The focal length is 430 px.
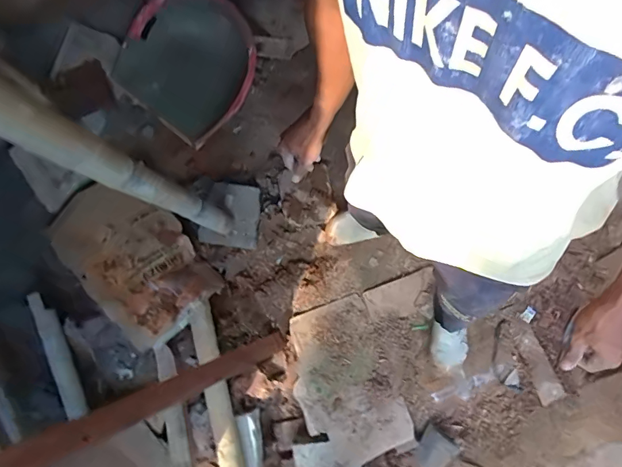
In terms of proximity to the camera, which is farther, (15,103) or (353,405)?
(353,405)

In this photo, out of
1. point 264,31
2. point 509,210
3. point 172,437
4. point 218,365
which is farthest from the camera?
point 264,31

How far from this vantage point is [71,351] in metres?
1.32

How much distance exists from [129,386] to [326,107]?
1110mm

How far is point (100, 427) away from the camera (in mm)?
768

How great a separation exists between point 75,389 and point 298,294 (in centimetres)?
69.6

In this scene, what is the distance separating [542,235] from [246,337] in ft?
3.55

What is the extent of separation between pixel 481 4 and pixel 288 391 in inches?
51.89

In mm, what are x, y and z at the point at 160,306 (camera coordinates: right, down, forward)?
(-446, 218, 1306)

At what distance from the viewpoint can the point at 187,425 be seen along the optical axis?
51.50 inches

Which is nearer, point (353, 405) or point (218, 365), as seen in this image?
point (218, 365)

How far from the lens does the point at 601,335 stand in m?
0.54

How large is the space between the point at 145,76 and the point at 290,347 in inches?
38.15

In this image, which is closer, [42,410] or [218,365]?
[218,365]

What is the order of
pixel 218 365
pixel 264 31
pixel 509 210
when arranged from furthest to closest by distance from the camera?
pixel 264 31 → pixel 218 365 → pixel 509 210

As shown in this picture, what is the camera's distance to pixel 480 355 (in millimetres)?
1365

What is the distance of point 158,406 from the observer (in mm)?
890

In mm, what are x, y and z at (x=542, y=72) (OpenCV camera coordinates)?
(132, -91, 235)

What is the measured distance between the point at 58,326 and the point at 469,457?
1.35 m

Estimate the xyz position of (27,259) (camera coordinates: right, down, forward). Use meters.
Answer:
(-0.900, 0.084, 1.437)

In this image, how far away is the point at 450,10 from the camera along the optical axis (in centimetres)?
24.9

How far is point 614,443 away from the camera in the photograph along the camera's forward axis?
1275mm

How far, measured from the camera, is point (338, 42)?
1.780 ft
